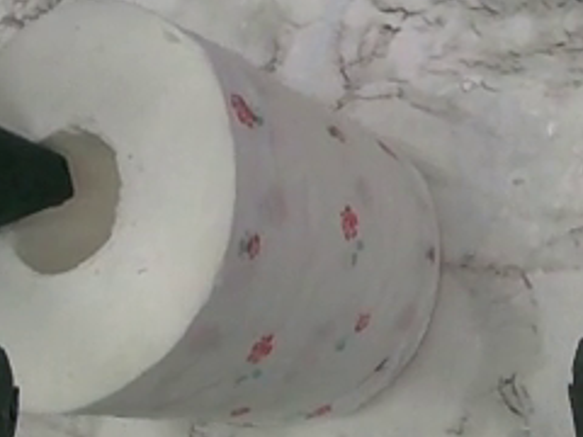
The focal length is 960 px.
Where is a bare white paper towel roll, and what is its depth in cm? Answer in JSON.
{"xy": [236, 268], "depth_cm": 21.7}
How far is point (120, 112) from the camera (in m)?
0.23
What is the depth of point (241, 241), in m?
0.21
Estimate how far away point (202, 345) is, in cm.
22.1
